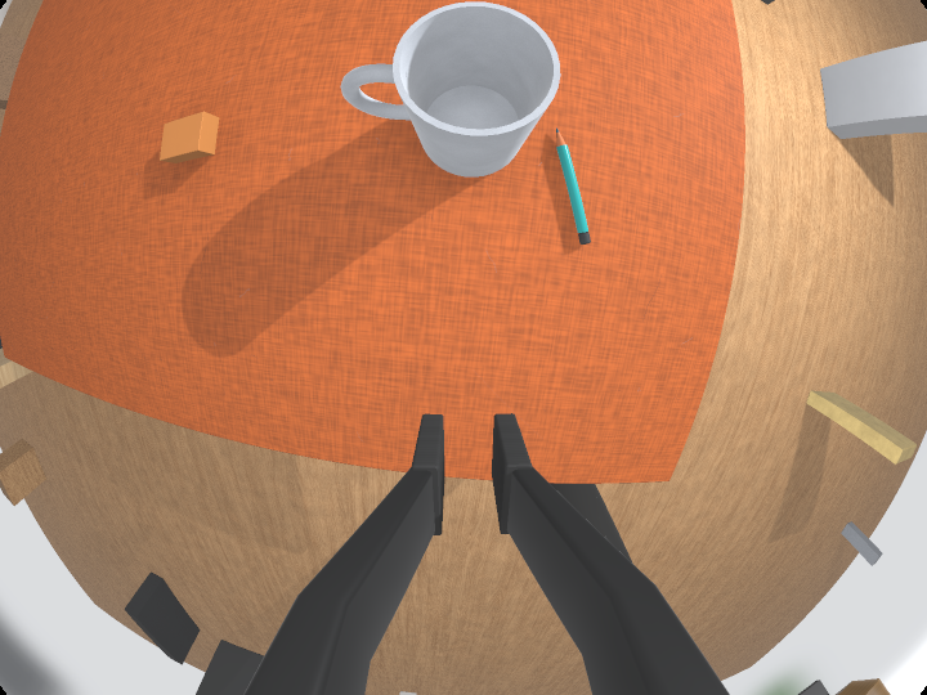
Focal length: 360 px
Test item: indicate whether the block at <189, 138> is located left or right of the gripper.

left

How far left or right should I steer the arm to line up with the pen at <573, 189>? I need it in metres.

0.075 m to the right

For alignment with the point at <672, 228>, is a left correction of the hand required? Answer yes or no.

no

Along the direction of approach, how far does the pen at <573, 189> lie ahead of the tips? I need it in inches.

4.8 in

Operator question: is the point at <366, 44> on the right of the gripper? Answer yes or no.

no

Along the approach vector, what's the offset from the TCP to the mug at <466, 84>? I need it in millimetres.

121 mm

